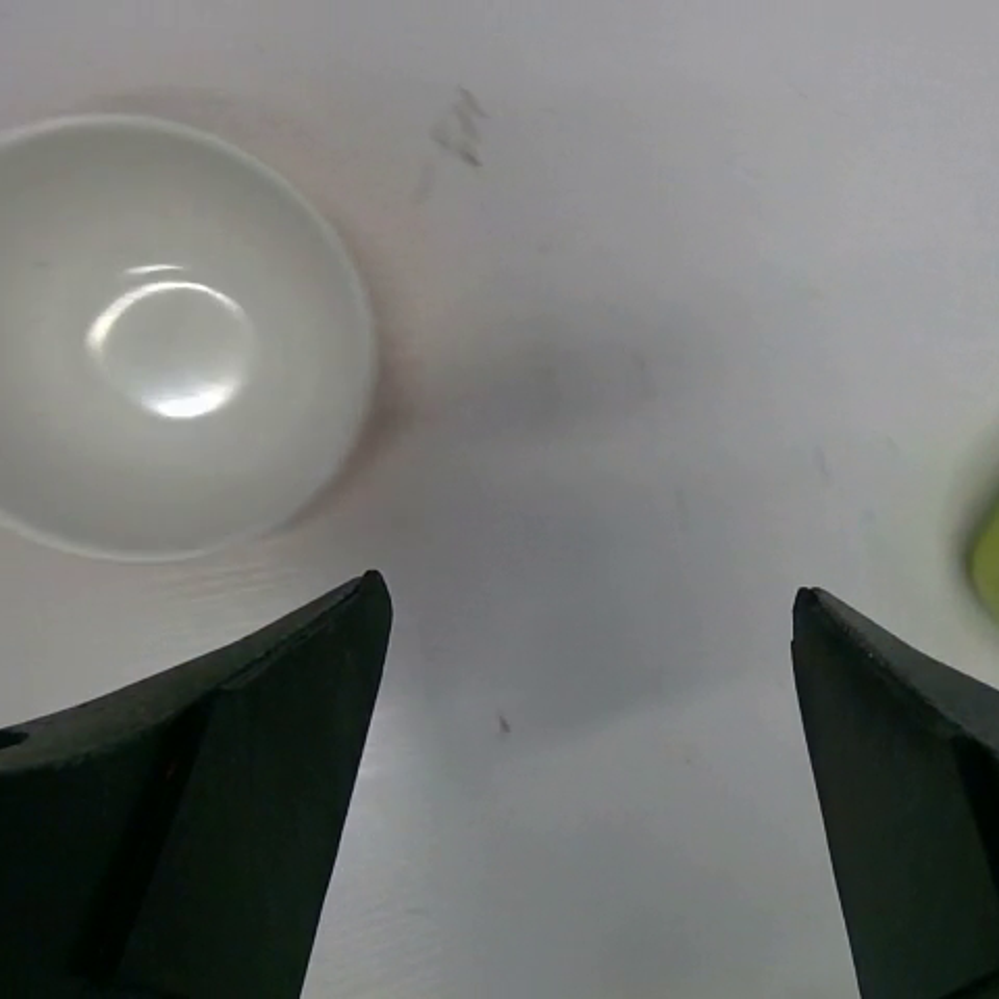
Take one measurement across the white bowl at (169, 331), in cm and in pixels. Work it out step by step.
True size ≈ 12.2 cm
Edges: (167, 123), (167, 556)
Size in pixels = 556 - 123 = 433 px
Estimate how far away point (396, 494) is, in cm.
28.7
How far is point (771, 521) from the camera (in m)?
0.33
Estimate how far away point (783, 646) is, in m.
0.34
